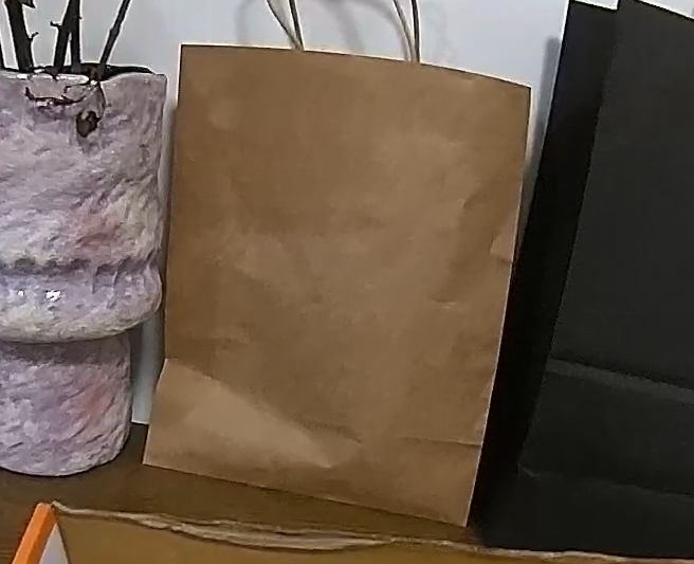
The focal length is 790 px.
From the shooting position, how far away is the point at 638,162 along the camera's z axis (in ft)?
1.302

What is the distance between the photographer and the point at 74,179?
0.388 m

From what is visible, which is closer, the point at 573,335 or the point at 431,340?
the point at 573,335

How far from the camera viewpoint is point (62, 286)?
40.2cm

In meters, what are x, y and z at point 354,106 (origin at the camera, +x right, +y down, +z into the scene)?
(0.007, -0.100, 0.445)

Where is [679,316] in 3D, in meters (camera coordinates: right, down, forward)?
(0.186, 0.011, 0.414)

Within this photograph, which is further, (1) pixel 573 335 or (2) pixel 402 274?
(2) pixel 402 274

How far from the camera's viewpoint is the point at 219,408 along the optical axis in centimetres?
47.8

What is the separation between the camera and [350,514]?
1.520ft

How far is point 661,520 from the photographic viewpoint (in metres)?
0.440

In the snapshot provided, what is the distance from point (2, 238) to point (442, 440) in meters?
0.278

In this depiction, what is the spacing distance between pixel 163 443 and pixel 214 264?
0.386 feet

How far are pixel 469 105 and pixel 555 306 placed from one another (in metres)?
0.122

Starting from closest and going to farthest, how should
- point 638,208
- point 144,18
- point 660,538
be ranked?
point 638,208 → point 660,538 → point 144,18

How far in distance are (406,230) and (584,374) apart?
0.127 meters

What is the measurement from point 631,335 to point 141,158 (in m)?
0.282

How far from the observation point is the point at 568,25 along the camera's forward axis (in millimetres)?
458

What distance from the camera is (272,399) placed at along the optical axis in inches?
18.65

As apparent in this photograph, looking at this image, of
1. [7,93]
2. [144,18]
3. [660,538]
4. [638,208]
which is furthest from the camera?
[144,18]

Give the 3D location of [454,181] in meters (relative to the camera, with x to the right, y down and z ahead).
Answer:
(0.062, -0.058, 0.449)

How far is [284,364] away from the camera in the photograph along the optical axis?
46.9 cm

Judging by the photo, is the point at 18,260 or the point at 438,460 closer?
the point at 18,260
